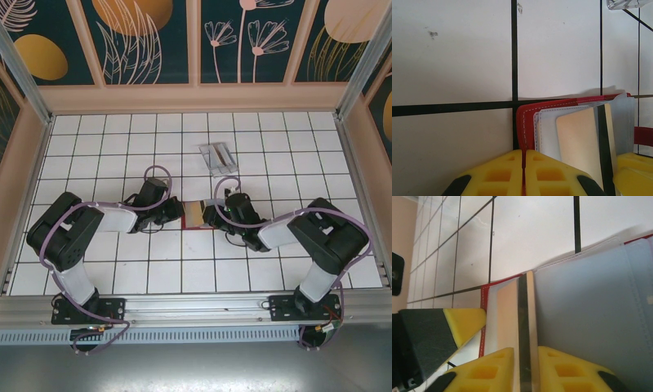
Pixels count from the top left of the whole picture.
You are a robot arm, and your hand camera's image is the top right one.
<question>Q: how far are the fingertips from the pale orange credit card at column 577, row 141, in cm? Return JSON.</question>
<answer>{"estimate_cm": 4.3}</answer>
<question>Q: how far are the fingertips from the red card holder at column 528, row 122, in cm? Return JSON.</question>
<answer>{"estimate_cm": 2.1}</answer>
